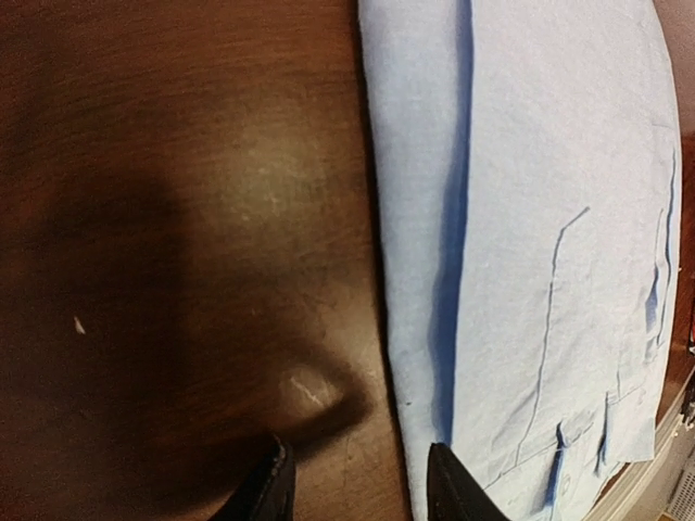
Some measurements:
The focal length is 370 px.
nearest pick (the blue shirt located at [543, 217], the spot at [102, 165]): spot at [102, 165]
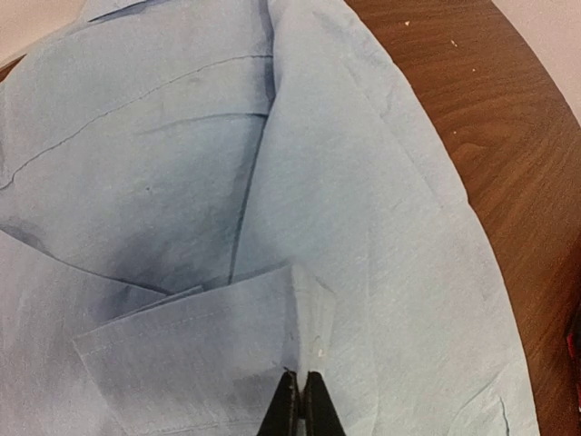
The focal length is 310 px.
nearest pick (the spot at [94, 310], the light blue shirt located at [363, 226]): spot at [94, 310]
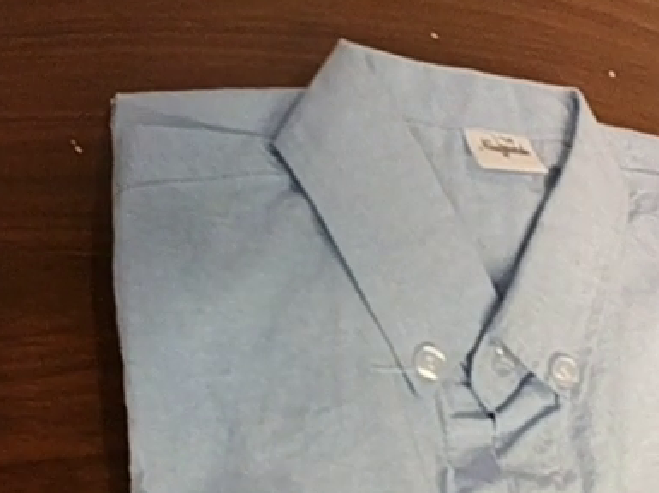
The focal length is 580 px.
nearest pick (the spot at [24, 404], the spot at [218, 35]): spot at [24, 404]
